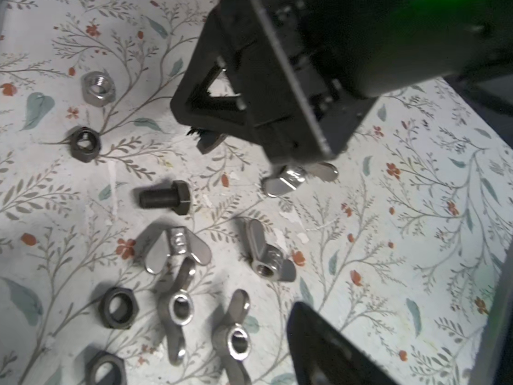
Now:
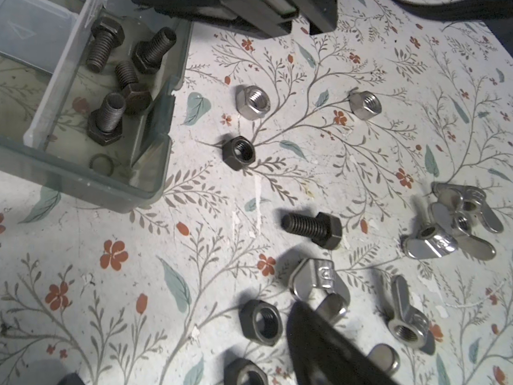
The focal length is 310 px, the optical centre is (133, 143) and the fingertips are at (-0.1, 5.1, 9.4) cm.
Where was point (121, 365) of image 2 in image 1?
out of view
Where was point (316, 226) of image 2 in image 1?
[167, 196]
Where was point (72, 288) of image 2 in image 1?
out of view
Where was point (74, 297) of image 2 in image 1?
out of view
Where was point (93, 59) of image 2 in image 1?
out of view
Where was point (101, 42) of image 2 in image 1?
out of view
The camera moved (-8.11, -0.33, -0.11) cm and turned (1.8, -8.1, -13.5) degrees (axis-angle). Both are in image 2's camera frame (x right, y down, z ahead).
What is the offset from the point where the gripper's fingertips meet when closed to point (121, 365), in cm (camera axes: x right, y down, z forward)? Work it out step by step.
Match in image 1: out of view, so can't triangulate
Estimated depth ~ 16.0 cm
Right of the camera ~ -0.6 cm
Down from the camera ~ 10.7 cm
From the fingertips = (right, down, depth) - fingertips = (-0.6, 10.7, 16.0) - (-0.1, 5.1, 9.4) = (-0.5, 5.6, 6.6) cm
Is that point where the fingertips would close? no
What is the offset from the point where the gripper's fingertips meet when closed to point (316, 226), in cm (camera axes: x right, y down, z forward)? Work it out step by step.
Match in image 1: (167, 196)
Lens distortion: small
Corrected for the turn = (167, 196) rotated by (-1.8, 8.1, 13.5) degrees = (197, 219)
Shift in x = 197 - 316 = -119 px
Pixels from centre = 197 - 133 = 64 px
Depth = (focal length * move right - pixels from centre * move ahead) / shift = (310 * (-8.11) - 64 * (-0.11)) / (-119) = (-2514.1 - (-7.04)) / (-119) = -2507.06 / (-119) = 21.1 cm
Right of the camera ~ 12.5 cm
Down from the camera ~ 5.2 cm
From the fingertips = (right, down, depth) - fingertips = (12.5, 5.2, 21.1) - (-0.1, 5.1, 9.4) = (12.6, 0.1, 11.7) cm
Is that point where the fingertips would close? no
